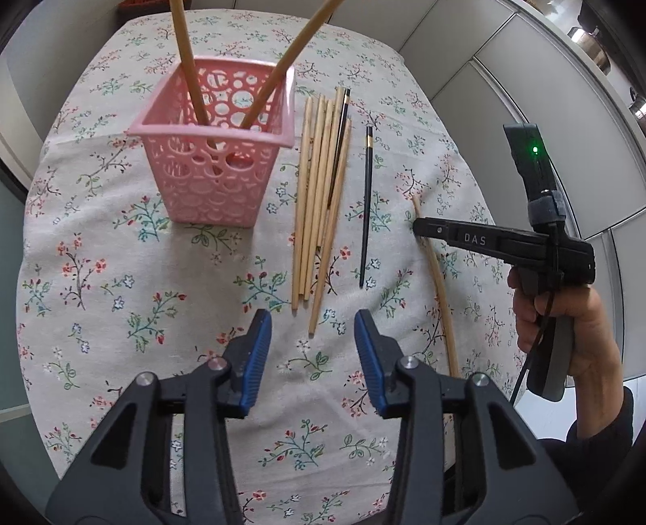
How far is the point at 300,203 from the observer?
0.206m

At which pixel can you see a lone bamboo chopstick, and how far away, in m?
(438, 291), 0.229 m

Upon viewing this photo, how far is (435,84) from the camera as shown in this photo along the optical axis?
762mm

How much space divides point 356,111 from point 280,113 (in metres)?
0.215

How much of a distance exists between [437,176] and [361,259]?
0.179 metres

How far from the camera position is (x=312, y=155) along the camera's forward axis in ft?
0.748

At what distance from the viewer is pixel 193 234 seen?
0.171 m

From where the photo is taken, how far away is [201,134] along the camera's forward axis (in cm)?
8.7

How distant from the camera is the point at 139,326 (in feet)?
0.449

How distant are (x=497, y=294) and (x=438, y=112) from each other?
875 mm

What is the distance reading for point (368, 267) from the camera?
8.29 inches

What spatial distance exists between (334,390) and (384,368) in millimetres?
114

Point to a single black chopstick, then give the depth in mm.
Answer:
(366, 206), 230 mm

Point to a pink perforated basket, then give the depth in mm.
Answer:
[216, 162], 111 mm

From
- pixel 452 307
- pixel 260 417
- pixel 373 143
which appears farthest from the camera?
pixel 373 143

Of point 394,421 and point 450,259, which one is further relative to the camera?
point 450,259

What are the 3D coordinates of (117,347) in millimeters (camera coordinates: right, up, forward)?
(-136, -65, 125)

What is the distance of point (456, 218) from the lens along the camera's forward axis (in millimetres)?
275

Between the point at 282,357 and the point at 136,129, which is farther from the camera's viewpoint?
the point at 282,357

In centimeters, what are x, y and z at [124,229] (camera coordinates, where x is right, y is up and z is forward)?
(-14.5, 1.9, 15.2)
